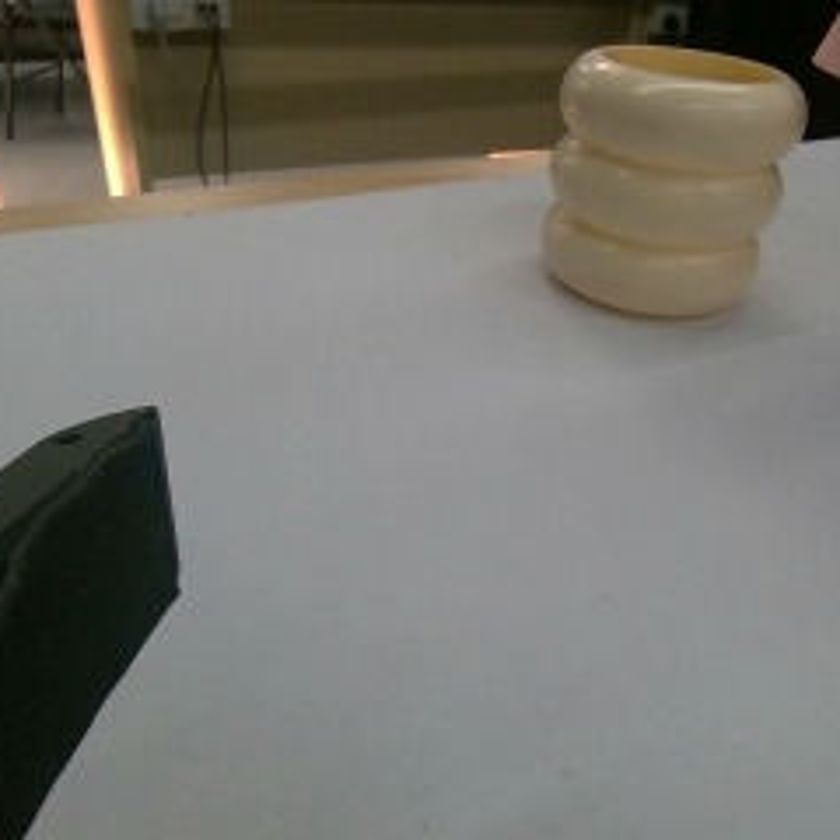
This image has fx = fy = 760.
depth to the cup at pixel (673,173): 30.4 cm.
the cup at pixel (673,173) - width: 9.8 cm.
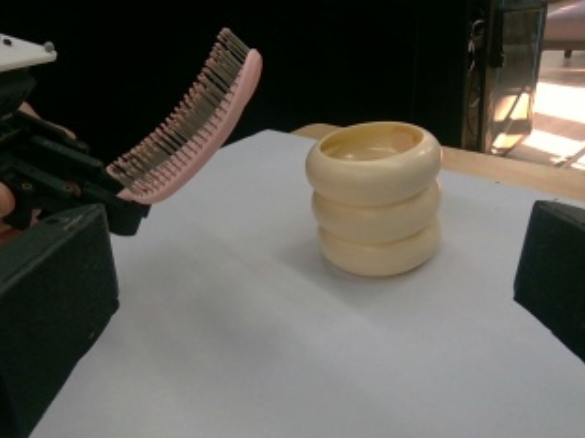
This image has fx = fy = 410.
depth to the brush at pixel (190,120): 24.7 cm.
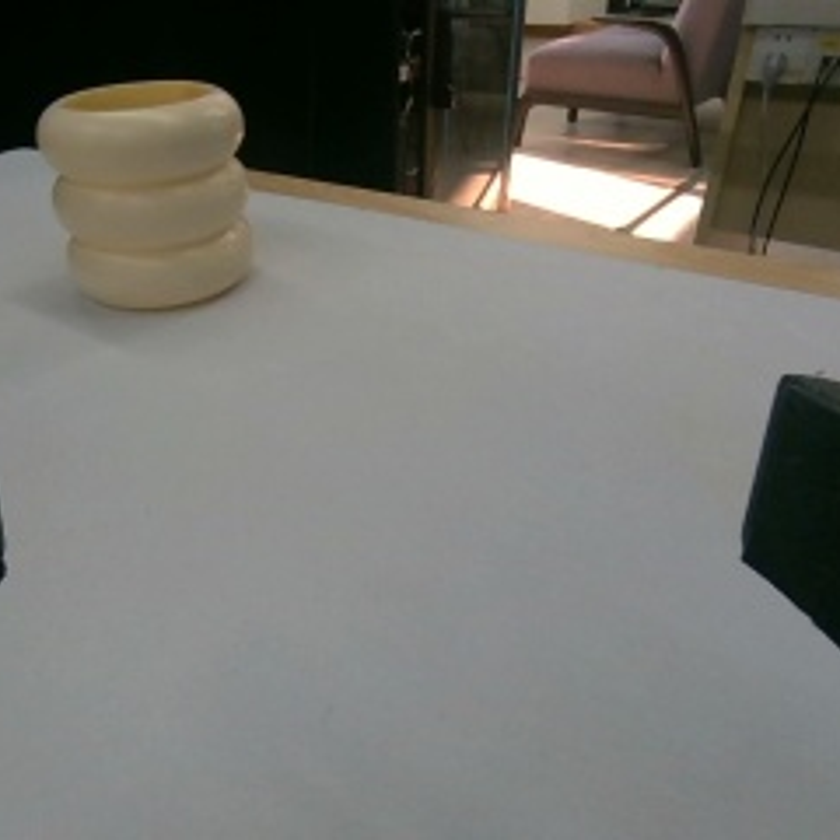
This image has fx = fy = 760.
depth to the cup at pixel (145,194): 36.8 cm.
